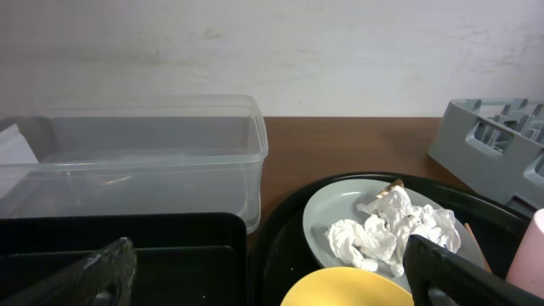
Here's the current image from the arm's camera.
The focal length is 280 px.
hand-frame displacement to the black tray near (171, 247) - left: 10.9 cm, down: 15.1 cm and forward: 15.2 cm
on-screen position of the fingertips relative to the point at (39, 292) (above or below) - above
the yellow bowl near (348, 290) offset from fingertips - right: 6.5 cm, down: 13.2 cm and forward: 8.6 cm
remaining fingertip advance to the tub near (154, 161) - 15.8 cm
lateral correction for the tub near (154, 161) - left
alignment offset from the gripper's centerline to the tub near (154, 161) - left: 11.1 cm and down: 4.9 cm
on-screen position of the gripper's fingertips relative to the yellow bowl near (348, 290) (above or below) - above
